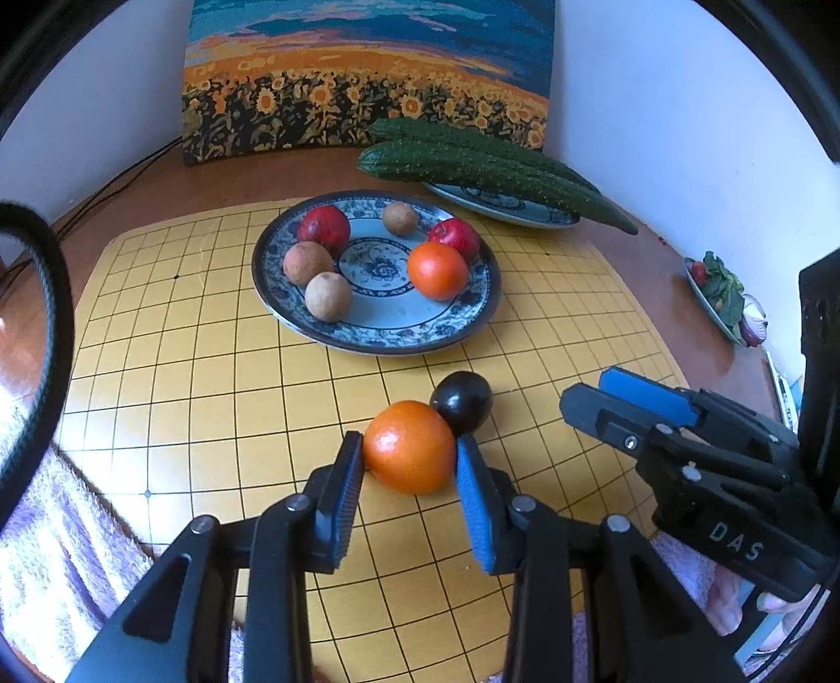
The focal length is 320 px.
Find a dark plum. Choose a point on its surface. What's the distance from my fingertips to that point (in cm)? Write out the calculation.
Where the fingertips would meet: pixel (405, 441), depth ≈ 13.1 cm
Dark plum: pixel (462, 401), depth ≈ 12.4 cm
Forward = object depth - fingertip depth = 12.4 - 13.1 = -0.7 cm
Right of the fingertips ≈ 2.2 cm
Down from the fingertips ≈ -1.8 cm
Total distance = √(forward² + right² + down²) = √((-0.7)² + 2.2² + (-1.8)²) = 2.9 cm
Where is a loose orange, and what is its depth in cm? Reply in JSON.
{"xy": [409, 447], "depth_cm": 10.5}
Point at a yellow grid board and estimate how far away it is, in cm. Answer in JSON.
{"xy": [209, 368], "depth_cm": 13.6}
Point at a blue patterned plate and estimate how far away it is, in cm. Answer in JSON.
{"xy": [473, 315], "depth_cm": 16.9}
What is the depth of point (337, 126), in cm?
29.6
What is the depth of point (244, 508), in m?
0.106
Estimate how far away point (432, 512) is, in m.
0.121
